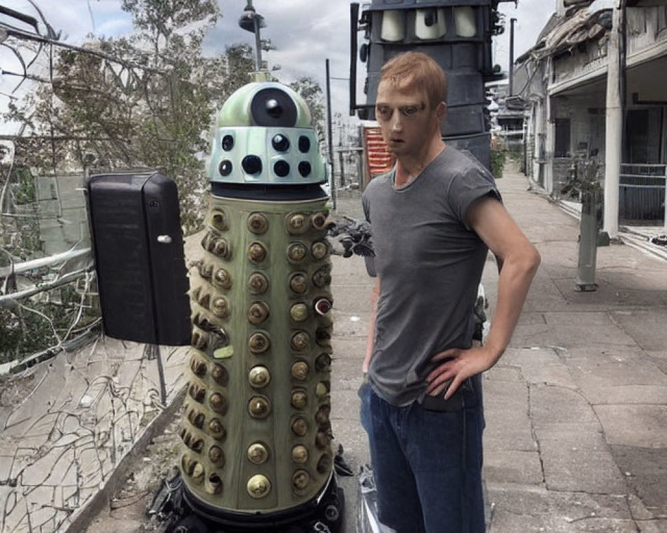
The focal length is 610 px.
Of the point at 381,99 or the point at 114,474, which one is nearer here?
the point at 381,99

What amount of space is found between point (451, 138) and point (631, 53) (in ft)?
25.9

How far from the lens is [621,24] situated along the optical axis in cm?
1073

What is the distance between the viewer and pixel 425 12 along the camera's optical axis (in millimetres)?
4680

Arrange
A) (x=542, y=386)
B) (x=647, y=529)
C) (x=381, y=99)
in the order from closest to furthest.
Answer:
(x=381, y=99), (x=647, y=529), (x=542, y=386)

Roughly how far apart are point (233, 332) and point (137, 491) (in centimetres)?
145

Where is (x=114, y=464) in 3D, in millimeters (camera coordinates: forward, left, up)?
(3455, 1233, -1116)

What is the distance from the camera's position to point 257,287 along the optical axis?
245 centimetres

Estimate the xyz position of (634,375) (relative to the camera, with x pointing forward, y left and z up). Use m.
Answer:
(5.01, -2.46, -0.89)

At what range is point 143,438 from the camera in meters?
3.79

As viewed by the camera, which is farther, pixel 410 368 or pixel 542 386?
pixel 542 386

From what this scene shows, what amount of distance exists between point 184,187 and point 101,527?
318 centimetres

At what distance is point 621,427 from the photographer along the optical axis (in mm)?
4070

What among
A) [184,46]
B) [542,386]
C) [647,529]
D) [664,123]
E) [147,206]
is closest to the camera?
[147,206]

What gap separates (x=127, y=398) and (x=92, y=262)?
35.5 inches

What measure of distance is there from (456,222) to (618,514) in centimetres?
221

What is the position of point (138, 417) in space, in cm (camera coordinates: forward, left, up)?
(411, 131, -101)

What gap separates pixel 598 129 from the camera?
738 inches

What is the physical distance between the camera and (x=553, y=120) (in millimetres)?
19719

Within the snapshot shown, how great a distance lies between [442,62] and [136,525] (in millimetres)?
3806

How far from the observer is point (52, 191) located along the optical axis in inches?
183

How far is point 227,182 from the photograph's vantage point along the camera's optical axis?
248cm

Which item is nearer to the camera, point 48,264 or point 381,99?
point 381,99
